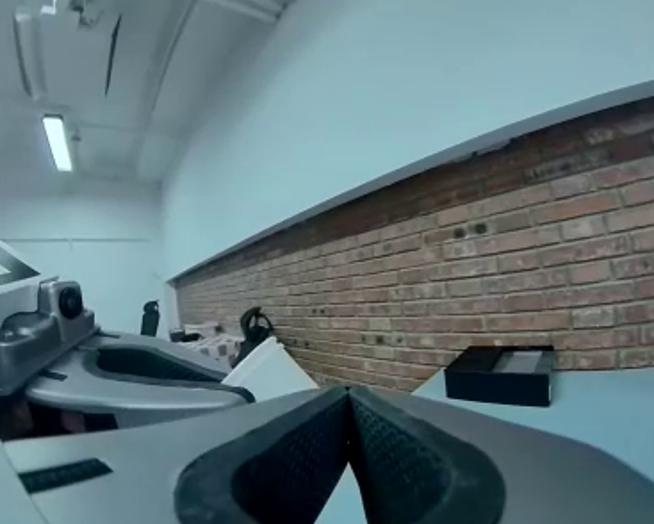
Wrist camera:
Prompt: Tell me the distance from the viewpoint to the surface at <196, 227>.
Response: 242.3 centimeters

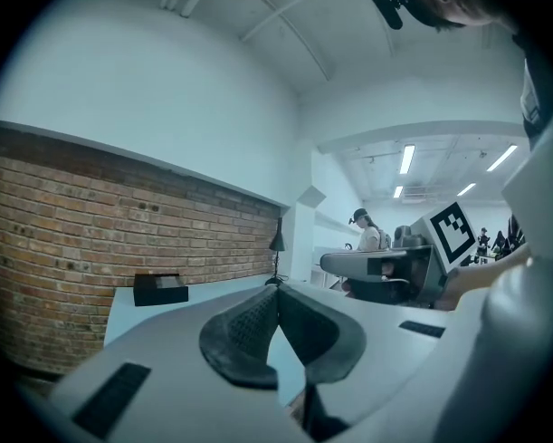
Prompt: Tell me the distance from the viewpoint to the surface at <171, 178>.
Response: 66.2 centimeters

